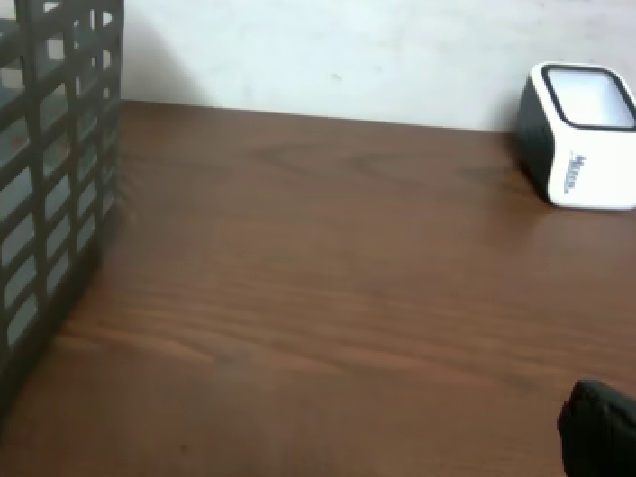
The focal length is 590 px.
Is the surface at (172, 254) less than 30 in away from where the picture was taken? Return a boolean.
True
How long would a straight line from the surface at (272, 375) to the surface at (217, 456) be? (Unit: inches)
About 2.2 in.
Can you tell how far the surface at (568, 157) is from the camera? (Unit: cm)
About 47.5 cm.
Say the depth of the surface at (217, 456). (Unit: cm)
About 27.3 cm.
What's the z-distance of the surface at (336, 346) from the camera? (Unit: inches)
About 13.4 in.
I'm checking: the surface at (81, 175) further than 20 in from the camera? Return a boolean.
False
